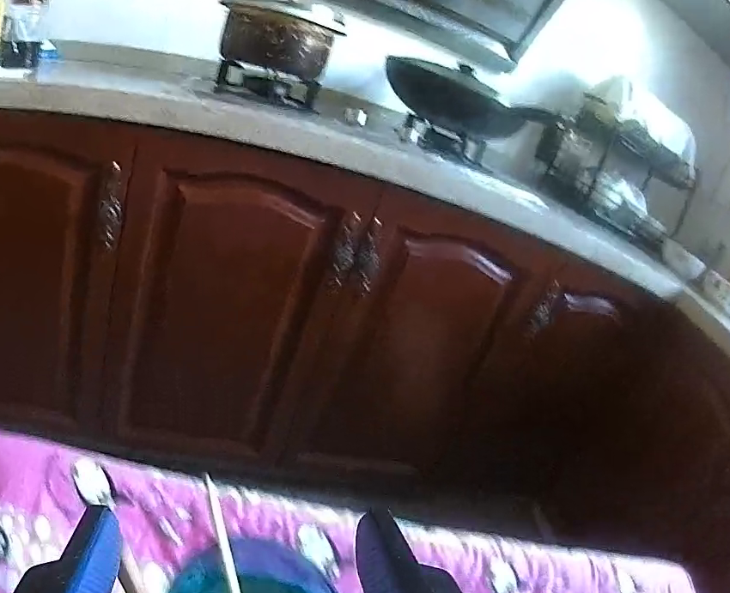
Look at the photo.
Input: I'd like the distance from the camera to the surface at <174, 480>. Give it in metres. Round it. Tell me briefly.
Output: From the lens, the surface at <174, 480> is about 0.39 m away.
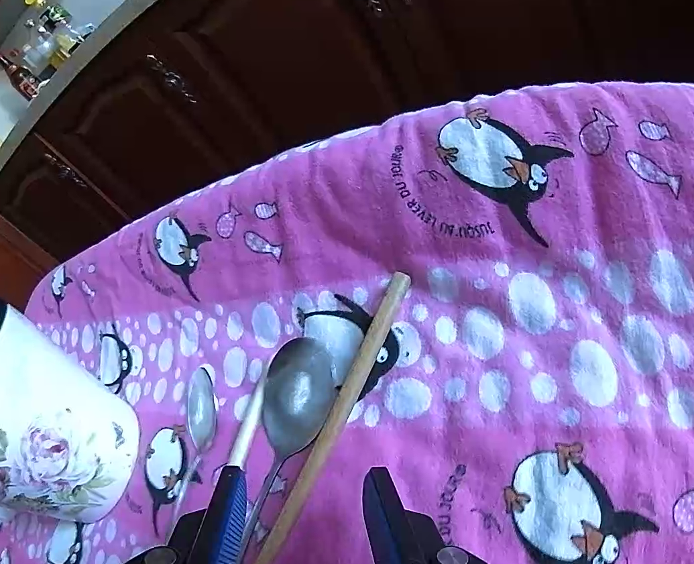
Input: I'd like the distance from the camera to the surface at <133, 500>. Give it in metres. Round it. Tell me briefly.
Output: From the lens, the surface at <133, 500> is about 0.18 m away.
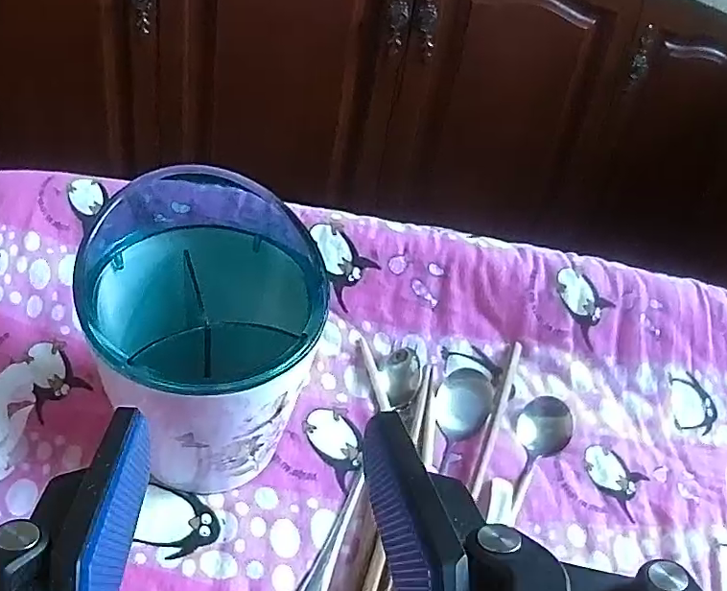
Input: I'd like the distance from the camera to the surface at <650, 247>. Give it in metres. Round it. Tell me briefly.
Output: From the lens, the surface at <650, 247> is about 1.21 m away.
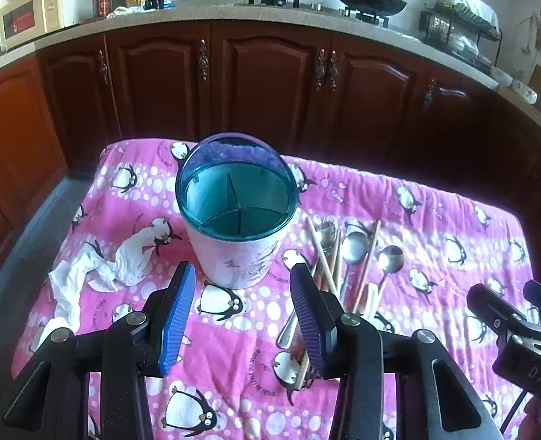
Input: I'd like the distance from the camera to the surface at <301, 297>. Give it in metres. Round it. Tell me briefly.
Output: From the lens, the surface at <301, 297> is about 0.10 m away.
